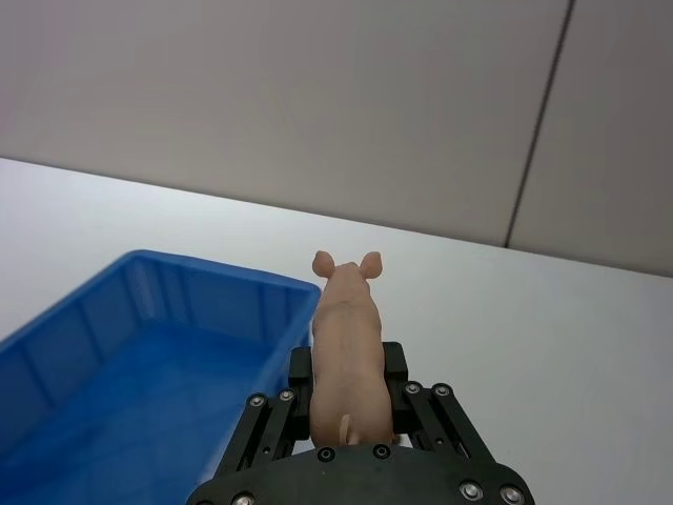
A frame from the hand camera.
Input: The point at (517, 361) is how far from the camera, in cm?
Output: Around 35.0 cm
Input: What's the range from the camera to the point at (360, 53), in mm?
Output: Around 453 mm
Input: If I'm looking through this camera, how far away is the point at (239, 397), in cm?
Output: Around 31.2 cm
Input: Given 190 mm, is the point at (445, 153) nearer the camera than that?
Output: No
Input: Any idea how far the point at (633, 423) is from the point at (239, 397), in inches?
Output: Around 11.5 in
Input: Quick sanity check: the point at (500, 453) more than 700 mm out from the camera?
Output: No
